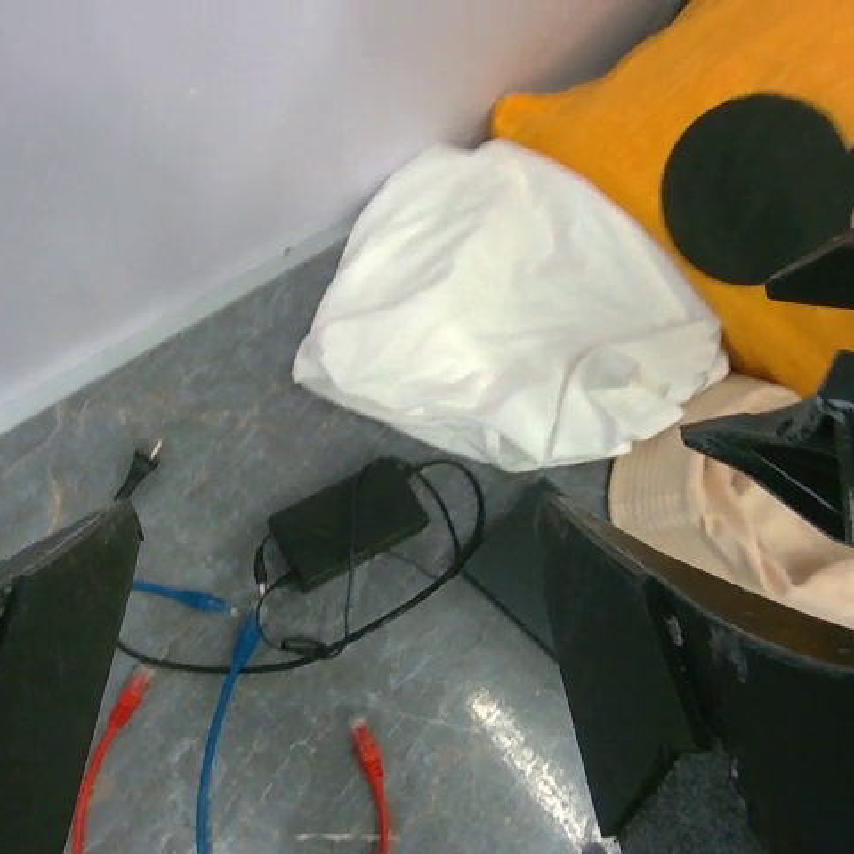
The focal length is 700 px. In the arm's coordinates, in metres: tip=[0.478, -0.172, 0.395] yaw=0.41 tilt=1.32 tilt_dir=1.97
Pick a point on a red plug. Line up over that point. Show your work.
Red plug: pixel (370, 757)
Where the gripper would land: (308, 686)
Offset right in the picture ~ 0.043 m
Offset up in the picture ~ -0.047 m
Picture right, in the arm's axes = (cos(yaw), sin(yaw)) = (cos(0.41), sin(0.41)) = (0.917, 0.399)
Picture up, in the arm's axes = (-sin(yaw), cos(yaw)) = (-0.399, 0.917)
Move = offset right * picture right + offset up * picture up = 0.043 * (0.917, 0.399) + (-0.047) * (-0.399, 0.917) = (0.058, -0.026) m
Target = tip + move = (0.478, -0.172) + (0.058, -0.026) = (0.536, -0.198) m
Length of the move = sqrt(0.058**2 + (-0.026)**2) = 0.064 m
Lined up before moving (within 0.02 m)? 0.064 >= 0.02, so no
